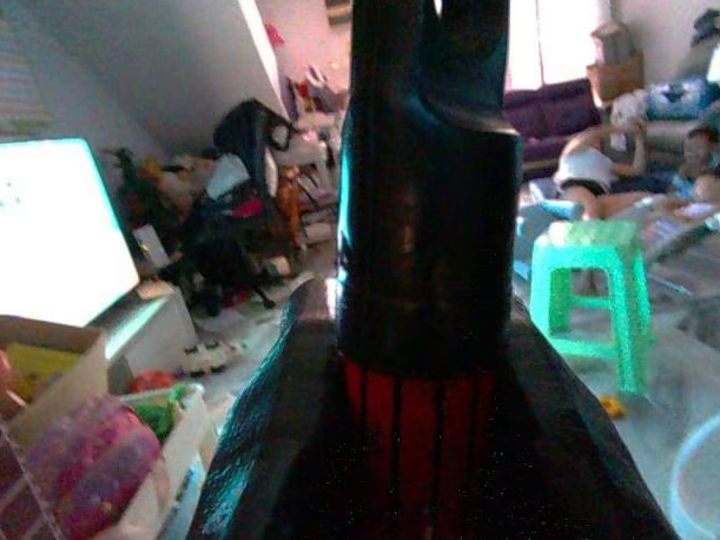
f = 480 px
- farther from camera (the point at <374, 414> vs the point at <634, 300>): The point at <634, 300>
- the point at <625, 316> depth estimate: 1.241 metres
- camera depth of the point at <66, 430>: 0.729 metres
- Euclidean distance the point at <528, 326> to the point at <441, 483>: 0.026 metres
